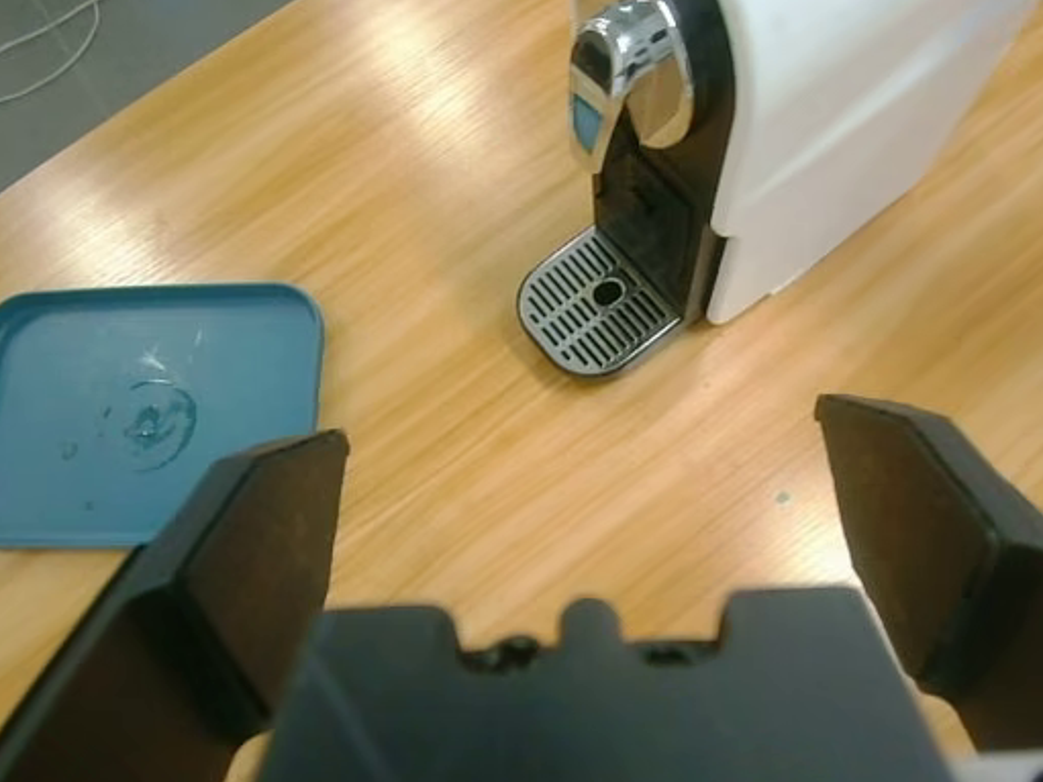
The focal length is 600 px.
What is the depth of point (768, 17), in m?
0.183
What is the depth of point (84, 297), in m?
0.399
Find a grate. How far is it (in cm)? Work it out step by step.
Position in the image: (590, 311)
Edges: (547, 260), (634, 360)
Apparent size = √((634 − 547)² + (360 − 260)²) = 133 px
True size ≈ 8.3 cm
Distance = focal length × true size / apparent size = 600 × 8.3 / 133 = 37.4 cm
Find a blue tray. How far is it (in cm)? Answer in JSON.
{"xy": [105, 395], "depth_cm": 38.7}
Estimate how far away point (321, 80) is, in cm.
44.1
